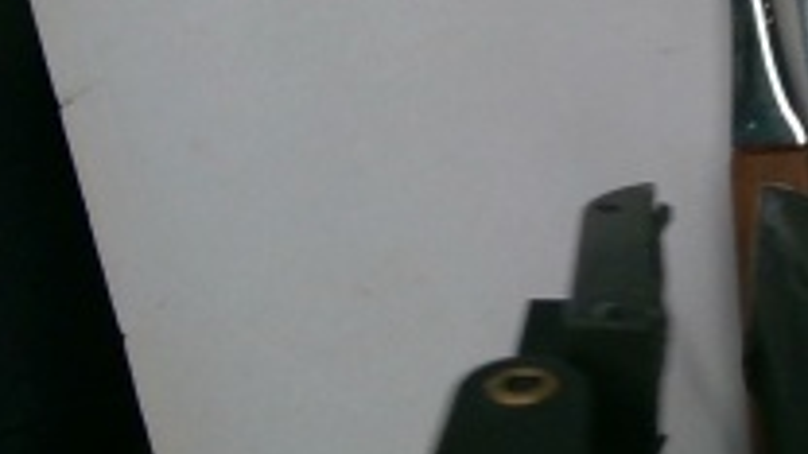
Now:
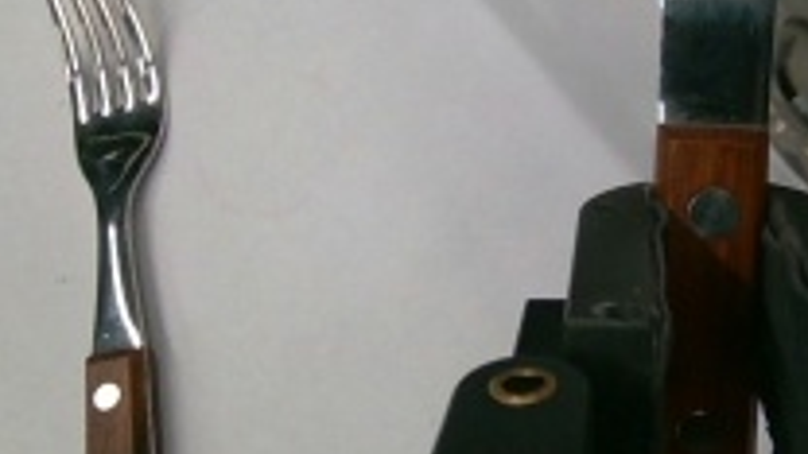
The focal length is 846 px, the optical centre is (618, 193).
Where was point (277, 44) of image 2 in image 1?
out of view
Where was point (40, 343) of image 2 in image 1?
[634, 124]
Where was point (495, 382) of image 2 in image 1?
on the gripper
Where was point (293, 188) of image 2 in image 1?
out of view
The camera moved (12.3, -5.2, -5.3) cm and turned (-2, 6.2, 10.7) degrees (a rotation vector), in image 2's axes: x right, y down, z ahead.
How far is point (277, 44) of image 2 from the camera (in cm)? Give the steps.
Match in image 1: out of view, so can't triangulate
Depth ~ 22.0 cm
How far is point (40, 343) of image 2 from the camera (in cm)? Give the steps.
Match in image 1: (634, 124)
Lens distortion: small
With the camera's turn undone = (634, 124) rotated by (2, -6.2, -10.7) degrees = (527, 101)
Parallax in x = 527 - 40 = 487 px
Pixels from centre = 527 - 618 = -91 px
Depth = (focal length * move right - pixels from centre * move ahead) / parallax = (846 * 12.3 - (-91) * (-5.3)) / 487 = (10405.8 - 482.3) / 487 = 9923.5 / 487 = 20.4 cm
